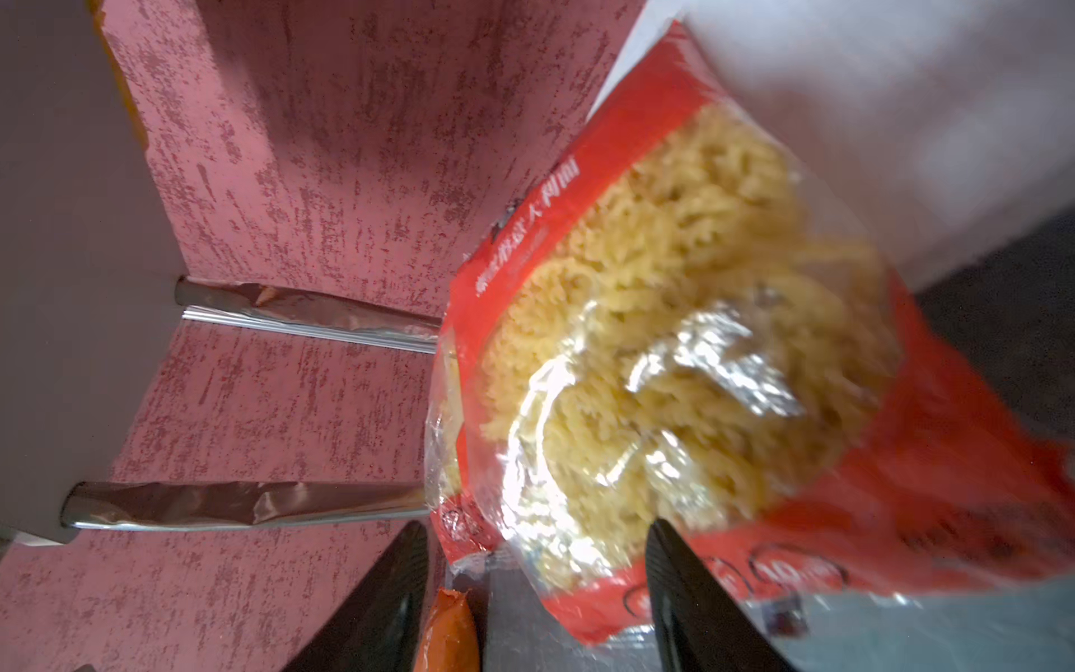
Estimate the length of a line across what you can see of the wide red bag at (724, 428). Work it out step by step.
True span ≈ 15.4 cm
Edges: (540, 594), (895, 275)
Apparent span = √((895 − 540)² + (594 − 275)²) = 477 px
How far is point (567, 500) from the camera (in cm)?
13.9
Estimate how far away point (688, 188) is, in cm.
11.1
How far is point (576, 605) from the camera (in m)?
0.146
